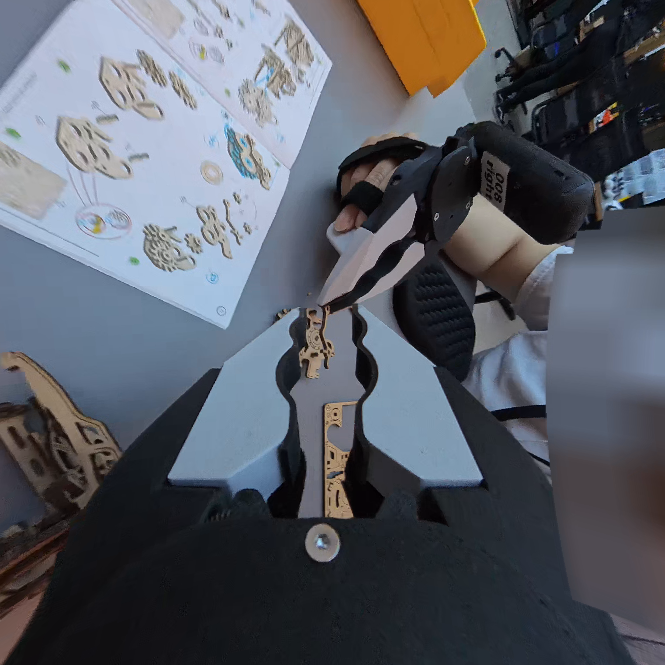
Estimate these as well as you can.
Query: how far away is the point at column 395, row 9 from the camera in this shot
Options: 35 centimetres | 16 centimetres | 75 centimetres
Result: 35 centimetres
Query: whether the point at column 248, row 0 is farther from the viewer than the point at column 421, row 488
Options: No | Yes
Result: Yes
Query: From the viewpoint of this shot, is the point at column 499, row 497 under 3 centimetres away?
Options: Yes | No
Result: No
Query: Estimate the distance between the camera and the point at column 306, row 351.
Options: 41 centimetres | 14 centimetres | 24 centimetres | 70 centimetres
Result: 24 centimetres
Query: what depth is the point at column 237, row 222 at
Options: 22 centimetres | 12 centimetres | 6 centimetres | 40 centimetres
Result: 22 centimetres
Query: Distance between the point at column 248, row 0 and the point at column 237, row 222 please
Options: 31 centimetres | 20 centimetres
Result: 20 centimetres
